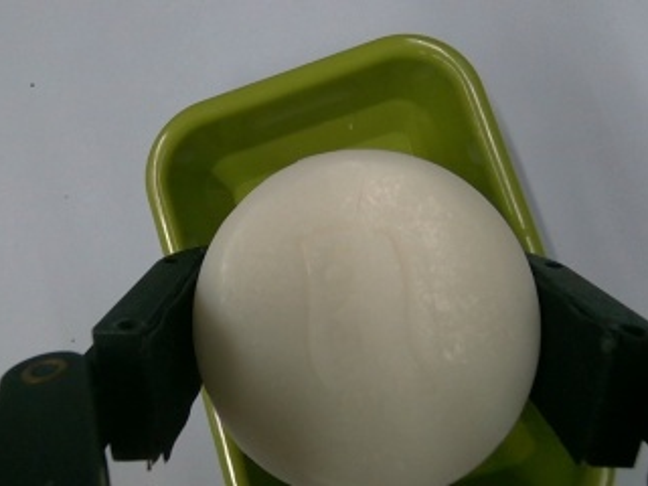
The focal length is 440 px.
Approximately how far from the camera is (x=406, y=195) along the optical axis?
76 millimetres

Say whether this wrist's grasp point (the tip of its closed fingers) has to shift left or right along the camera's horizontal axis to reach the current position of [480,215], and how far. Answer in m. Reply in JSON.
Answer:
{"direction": "right", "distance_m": 0.022}

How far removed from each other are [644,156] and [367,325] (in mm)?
124

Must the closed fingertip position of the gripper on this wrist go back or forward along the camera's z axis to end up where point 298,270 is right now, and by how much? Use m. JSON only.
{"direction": "back", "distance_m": 0.039}

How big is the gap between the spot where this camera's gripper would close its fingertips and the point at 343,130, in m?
0.048

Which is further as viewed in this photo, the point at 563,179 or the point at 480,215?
the point at 563,179

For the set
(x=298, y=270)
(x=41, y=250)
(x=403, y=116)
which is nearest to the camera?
(x=298, y=270)

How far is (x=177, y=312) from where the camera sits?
7.5 centimetres

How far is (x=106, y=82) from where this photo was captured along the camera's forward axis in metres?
0.160

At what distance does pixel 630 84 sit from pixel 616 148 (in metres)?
0.022

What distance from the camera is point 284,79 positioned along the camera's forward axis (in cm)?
11.8

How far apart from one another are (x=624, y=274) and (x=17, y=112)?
0.721 feet

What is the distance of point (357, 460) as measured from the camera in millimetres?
70

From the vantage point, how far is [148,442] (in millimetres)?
69

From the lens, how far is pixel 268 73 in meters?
0.154

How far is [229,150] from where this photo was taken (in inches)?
5.23

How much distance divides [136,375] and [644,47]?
17.4cm

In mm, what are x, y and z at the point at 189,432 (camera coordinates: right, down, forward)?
(-45, 64, 146)

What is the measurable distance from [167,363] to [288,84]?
0.079 meters

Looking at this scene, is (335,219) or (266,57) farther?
(266,57)

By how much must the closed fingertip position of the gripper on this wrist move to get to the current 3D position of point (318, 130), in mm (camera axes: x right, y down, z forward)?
(-7, -41, 23)

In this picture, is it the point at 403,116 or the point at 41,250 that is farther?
the point at 41,250

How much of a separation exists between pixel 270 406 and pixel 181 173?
0.076 meters

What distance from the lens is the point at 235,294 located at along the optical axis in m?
0.075

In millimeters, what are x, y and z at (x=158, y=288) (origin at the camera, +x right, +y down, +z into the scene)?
(-30, 8, 78)

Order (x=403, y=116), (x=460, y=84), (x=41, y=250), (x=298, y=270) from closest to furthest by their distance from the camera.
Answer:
1. (x=298, y=270)
2. (x=460, y=84)
3. (x=403, y=116)
4. (x=41, y=250)

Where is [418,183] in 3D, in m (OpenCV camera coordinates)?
(0.016, -0.010, 0.077)
